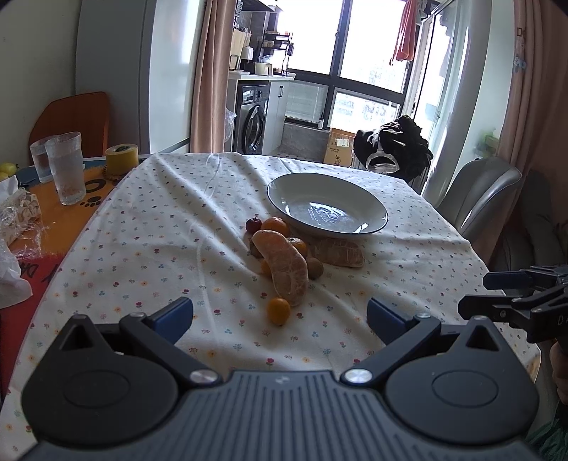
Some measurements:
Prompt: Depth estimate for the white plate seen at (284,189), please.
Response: 46.3 centimeters.

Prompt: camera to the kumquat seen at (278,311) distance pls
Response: 25.9 centimeters.

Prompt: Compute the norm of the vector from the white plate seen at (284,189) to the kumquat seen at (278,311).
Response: 25.8 centimeters.

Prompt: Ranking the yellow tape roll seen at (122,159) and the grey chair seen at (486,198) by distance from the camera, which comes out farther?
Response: The grey chair.

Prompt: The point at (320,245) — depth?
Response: 36.0 centimeters.

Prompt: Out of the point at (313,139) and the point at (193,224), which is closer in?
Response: The point at (193,224).

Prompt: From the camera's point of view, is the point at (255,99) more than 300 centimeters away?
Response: No.

